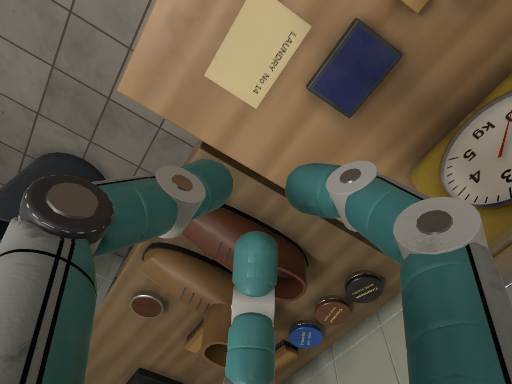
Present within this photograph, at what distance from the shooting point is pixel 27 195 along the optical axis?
7.1 centimetres

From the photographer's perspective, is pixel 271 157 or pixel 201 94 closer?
pixel 201 94

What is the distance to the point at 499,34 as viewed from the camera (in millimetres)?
345

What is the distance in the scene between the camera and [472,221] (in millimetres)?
72

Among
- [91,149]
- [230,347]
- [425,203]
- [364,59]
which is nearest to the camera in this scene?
[425,203]

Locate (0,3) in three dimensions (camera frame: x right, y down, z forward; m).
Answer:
(-0.799, -0.590, 1.101)

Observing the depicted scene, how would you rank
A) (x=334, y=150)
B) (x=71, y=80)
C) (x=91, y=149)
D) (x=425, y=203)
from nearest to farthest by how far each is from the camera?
1. (x=425, y=203)
2. (x=334, y=150)
3. (x=71, y=80)
4. (x=91, y=149)

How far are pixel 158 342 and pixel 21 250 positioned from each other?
2.824 feet

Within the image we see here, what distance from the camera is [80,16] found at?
111.4cm

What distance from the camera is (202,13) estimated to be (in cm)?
34.3

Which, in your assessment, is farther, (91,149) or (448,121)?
(91,149)

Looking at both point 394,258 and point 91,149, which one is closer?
point 394,258

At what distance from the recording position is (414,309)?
65 millimetres

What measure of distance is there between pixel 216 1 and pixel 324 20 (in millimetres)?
106

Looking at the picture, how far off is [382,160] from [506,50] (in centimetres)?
16.0

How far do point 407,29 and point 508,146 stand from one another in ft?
0.474

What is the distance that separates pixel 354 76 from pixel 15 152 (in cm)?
146.5

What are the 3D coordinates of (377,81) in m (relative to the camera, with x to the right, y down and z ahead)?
(0.125, -0.113, 0.361)

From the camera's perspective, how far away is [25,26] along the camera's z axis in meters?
1.135

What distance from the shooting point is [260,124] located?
0.403 meters

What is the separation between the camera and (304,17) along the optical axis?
0.342 meters

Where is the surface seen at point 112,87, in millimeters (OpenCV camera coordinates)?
(-503, -366, 1234)

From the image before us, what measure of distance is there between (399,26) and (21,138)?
144.8 centimetres
